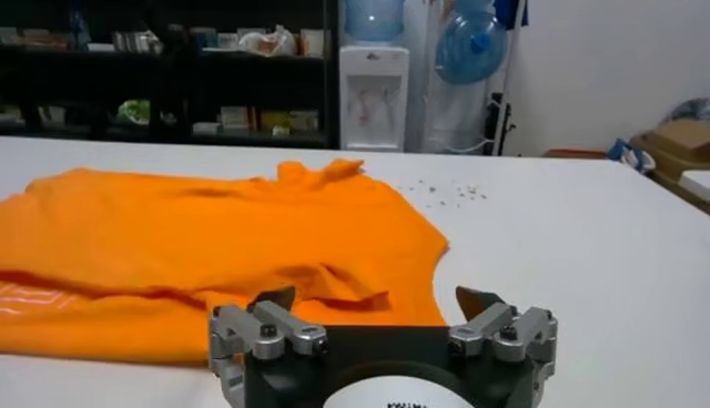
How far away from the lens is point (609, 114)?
1.93m

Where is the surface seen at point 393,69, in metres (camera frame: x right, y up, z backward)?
(0.145, 0.579, -1.542)

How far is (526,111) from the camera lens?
195.2 centimetres

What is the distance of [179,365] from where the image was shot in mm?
251

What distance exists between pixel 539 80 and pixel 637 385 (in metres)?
1.96

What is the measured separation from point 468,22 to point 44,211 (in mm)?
1518

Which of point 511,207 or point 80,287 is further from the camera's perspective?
point 511,207

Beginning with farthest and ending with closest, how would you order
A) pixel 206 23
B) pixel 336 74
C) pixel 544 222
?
1. pixel 206 23
2. pixel 336 74
3. pixel 544 222

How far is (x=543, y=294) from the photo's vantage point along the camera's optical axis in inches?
12.56

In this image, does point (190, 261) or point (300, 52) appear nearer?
point (190, 261)

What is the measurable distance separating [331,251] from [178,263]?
148 millimetres

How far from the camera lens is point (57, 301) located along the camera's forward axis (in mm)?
302

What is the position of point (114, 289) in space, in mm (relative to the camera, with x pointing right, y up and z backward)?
(-211, -73, -312)

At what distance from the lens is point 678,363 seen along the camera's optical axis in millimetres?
256

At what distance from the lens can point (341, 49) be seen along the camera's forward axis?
60.93 inches

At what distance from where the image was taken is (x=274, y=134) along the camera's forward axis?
1808 millimetres

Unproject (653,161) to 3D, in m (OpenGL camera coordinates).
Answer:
(1.414, 0.212, -1.726)

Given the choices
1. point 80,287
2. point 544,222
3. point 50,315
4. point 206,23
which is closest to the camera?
point 50,315

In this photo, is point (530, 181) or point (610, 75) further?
point (610, 75)

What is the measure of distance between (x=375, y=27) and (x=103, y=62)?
144.4 centimetres

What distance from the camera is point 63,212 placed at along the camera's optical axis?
1.433 feet

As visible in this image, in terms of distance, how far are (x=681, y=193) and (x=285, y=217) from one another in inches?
74.65

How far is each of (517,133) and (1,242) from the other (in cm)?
210.3
